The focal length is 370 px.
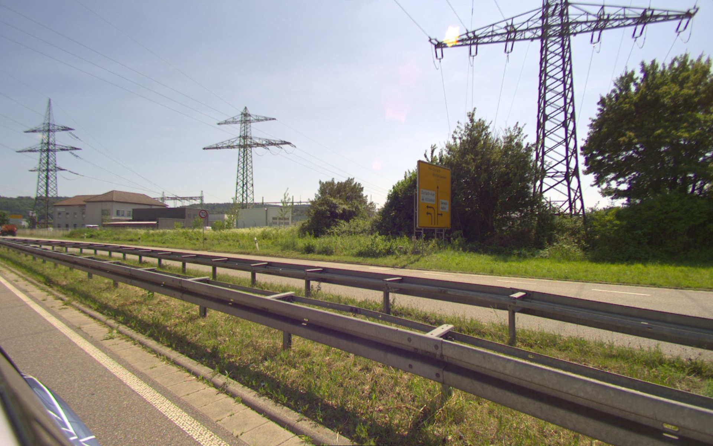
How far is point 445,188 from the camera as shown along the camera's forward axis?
2087 centimetres

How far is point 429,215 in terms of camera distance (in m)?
19.6

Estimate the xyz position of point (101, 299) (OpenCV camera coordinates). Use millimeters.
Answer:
(-4806, 1452, 7147)

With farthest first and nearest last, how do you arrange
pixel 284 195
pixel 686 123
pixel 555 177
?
pixel 284 195 → pixel 555 177 → pixel 686 123

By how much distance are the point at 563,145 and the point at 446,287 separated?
905 inches

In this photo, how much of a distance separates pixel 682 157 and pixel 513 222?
30.3 ft

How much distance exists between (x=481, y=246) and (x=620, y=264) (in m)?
6.93

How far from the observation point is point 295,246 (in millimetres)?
25228

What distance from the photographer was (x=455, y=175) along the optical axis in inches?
991

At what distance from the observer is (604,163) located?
84.9 ft

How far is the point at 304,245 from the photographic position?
23.8 metres

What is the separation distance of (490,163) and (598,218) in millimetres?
7222

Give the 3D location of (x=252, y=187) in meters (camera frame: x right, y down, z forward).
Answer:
(-18.51, -6.21, 69.88)

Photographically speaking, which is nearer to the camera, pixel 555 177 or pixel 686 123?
pixel 686 123

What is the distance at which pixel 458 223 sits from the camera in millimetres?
26064

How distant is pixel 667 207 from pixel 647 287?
312 inches

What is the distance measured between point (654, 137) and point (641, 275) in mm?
9743

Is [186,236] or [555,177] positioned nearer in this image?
[555,177]

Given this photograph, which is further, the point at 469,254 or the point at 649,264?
the point at 469,254

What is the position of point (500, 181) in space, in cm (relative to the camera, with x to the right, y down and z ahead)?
(959, -252, 2372)

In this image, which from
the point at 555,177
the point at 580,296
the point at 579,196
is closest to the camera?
the point at 580,296

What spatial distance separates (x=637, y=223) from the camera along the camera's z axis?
18.6 m

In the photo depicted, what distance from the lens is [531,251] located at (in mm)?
20634
